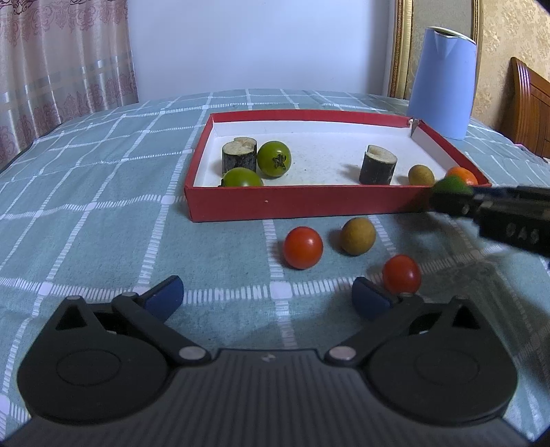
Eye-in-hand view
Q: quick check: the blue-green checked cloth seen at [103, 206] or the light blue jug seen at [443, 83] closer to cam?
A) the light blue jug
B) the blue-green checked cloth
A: B
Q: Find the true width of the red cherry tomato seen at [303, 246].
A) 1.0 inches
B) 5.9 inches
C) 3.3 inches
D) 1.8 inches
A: A
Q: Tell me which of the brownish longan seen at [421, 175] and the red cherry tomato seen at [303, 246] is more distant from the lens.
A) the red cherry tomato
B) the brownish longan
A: B
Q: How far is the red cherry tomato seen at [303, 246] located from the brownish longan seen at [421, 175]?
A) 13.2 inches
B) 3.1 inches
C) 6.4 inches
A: C
